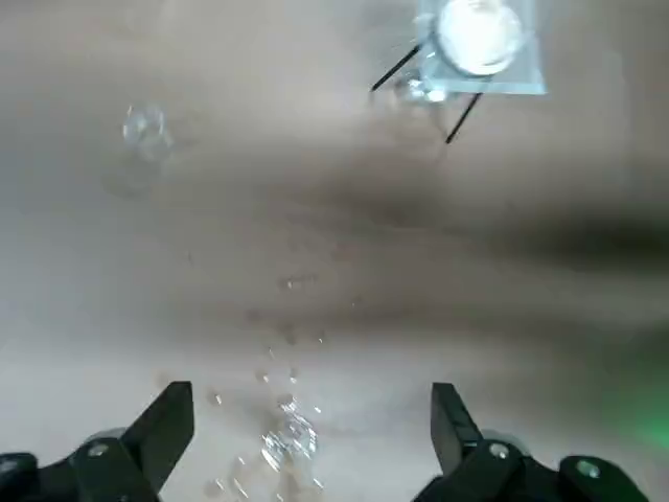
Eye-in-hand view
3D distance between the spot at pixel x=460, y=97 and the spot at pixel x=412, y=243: 202 mm.
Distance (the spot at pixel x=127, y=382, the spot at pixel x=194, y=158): 249 mm.
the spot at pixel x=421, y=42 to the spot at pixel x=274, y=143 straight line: 189 mm.
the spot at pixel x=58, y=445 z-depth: 401 mm.
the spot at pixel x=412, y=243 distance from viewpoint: 490 mm.
